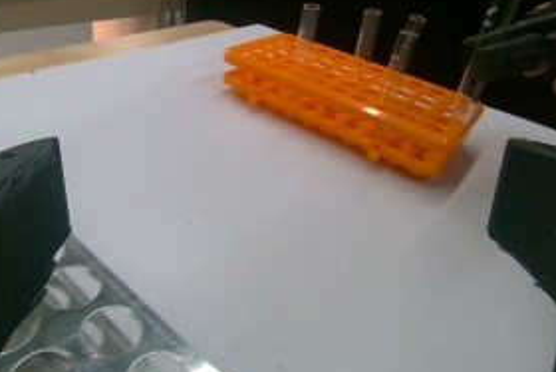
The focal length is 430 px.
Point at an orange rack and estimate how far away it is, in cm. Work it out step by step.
Location: (382, 110)
Endpoints: (224, 54), (460, 144)
Size in the image = sqrt((460 - 224)**2 + (144 - 54)**2) = 253 px
True size ~ 23.9 cm
Distance = focal length * true size / size in the image = 430 * 23.9 / 253 = 40.6 cm
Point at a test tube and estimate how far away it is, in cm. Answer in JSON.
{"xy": [370, 18], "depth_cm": 39.6}
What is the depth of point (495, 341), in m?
0.243
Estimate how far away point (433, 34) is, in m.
1.096
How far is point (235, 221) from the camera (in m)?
0.303
